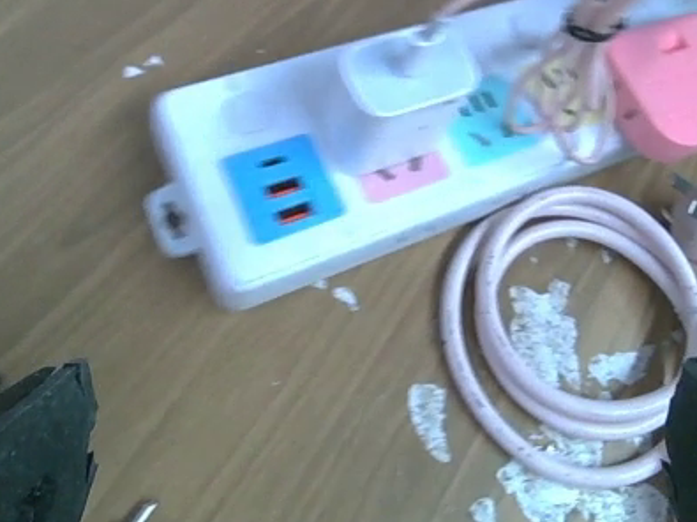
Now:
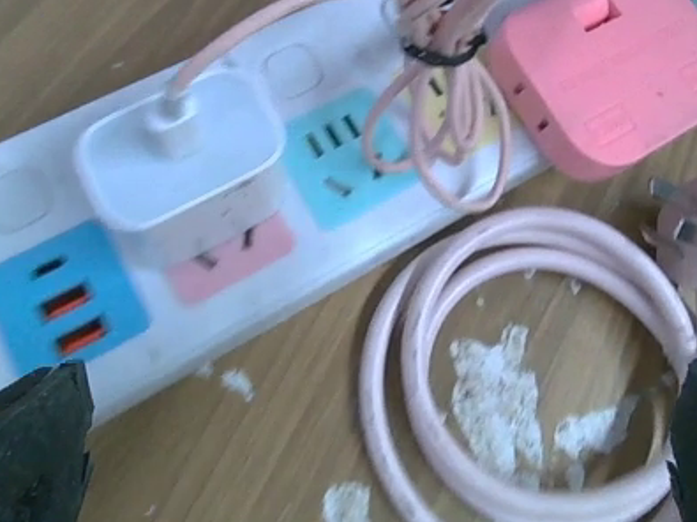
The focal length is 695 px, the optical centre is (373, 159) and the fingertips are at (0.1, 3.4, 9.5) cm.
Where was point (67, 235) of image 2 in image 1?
[286, 142]
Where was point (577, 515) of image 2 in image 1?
[609, 420]
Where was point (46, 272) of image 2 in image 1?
[270, 165]
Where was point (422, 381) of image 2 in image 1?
[493, 304]
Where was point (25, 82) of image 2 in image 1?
[188, 55]
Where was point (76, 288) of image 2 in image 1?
[292, 179]
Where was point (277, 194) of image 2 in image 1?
[438, 137]
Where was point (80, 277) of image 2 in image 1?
[294, 173]
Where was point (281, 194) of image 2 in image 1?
[440, 138]
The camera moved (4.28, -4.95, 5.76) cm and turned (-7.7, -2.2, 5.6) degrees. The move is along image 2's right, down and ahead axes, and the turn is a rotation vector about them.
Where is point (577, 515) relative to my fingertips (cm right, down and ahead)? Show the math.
In image 1: (609, 420)
Lens distortion: small
With the camera's turn undone = (609, 420) rotated by (7.7, 2.2, -5.6) degrees = (649, 296)
Disparity in y = 296 − 515 = -219 px
Pixels from centre = 296 − 159 = 137 px
Depth = (focal length × move down − pixels from centre × move ahead) ÷ disparity = (695 × (-4.95) − 137 × 5.76) ÷ (-219) = (-3440.25 − 789.12) ÷ (-219) = -4229.37 ÷ (-219) = 19.3 cm
Right of the camera ≈ 5.8 cm
Down from the camera ≈ 10.0 cm
Offset = (right, down, depth) − fingertips = (5.8, 10.0, 19.3) − (0.1, 3.4, 9.5) = (5.7, 6.6, 9.8) cm
Between the fingers? no
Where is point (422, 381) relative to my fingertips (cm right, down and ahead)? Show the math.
In image 1: (493, 304)
Lens distortion: small
With the camera's turn undone = (493, 304) rotated by (7.7, 2.2, -5.6) degrees = (527, 196)
Disparity in y = 196 − 381 = -185 px
Pixels from centre = 196 − 159 = 37 px
Depth = (focal length × move down − pixels from centre × move ahead) ÷ disparity = (695 × (-4.95) − 37 × 5.76) ÷ (-185) = (-3440.25 − 213.12) ÷ (-185) = -3653.37 ÷ (-185) = 19.7 cm
Right of the camera = (x − centre x) × depth ÷ focal length = (422 − 373) × 19.7 ÷ 695 = 1.4 cm
Down from the camera = (y − centre y) × depth ÷ focal length = (381 − 159) × 19.7 ÷ 695 = 6.3 cm
Offset = (right, down, depth) − fingertips = (1.4, 6.3, 19.7) − (0.1, 3.4, 9.5) = (1.3, 2.9, 10.2) cm
Between the fingers? no
